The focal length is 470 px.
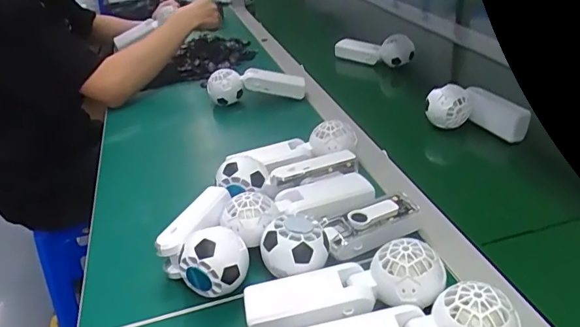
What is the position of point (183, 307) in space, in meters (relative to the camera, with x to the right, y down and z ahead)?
(-0.100, 0.135, 0.436)

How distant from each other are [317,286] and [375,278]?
5.1 centimetres

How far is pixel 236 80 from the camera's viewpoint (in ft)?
2.694

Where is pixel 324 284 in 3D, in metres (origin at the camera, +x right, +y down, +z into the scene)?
(0.030, 0.104, 0.401)

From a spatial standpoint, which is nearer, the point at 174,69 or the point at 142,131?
the point at 142,131

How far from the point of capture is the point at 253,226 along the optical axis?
1.540 feet

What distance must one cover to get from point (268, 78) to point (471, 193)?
0.389 metres

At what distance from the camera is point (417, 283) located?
383 millimetres

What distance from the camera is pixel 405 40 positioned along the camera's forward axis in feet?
3.013

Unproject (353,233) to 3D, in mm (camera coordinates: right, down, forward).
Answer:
(63, 69, 464)

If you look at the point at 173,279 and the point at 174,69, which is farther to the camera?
the point at 174,69

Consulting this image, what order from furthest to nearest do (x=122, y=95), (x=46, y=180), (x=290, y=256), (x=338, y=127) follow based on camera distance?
1. (x=46, y=180)
2. (x=122, y=95)
3. (x=338, y=127)
4. (x=290, y=256)

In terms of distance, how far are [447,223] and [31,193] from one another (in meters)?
0.976

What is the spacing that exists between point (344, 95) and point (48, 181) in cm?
70.5

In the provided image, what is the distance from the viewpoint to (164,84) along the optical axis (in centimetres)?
100.9

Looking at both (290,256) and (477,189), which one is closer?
(290,256)

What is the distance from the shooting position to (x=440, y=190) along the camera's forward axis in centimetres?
70.4

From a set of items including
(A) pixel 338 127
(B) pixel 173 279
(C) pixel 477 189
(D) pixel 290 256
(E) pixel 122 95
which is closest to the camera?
(D) pixel 290 256

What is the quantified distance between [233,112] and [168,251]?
1.367 ft

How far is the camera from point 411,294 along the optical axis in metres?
0.382

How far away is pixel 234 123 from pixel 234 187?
0.317 m

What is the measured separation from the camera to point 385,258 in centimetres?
40.0

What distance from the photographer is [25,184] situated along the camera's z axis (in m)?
1.066
